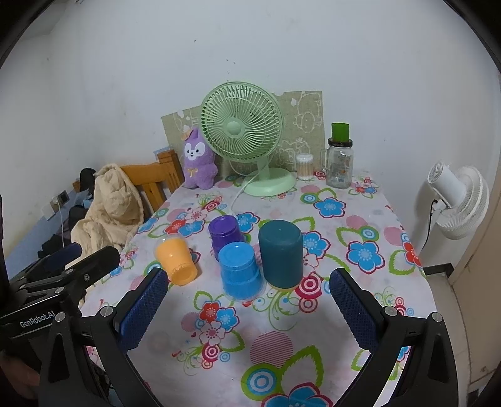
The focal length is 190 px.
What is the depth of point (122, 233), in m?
0.671
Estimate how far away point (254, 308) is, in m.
0.277
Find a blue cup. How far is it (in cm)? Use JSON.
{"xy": [242, 279], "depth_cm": 26.5}
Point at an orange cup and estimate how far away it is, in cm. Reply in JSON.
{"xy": [173, 253], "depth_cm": 32.6}
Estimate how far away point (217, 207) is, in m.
0.548
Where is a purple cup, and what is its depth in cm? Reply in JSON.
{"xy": [225, 231], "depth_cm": 32.3}
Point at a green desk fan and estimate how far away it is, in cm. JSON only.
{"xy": [240, 117], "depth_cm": 39.9}
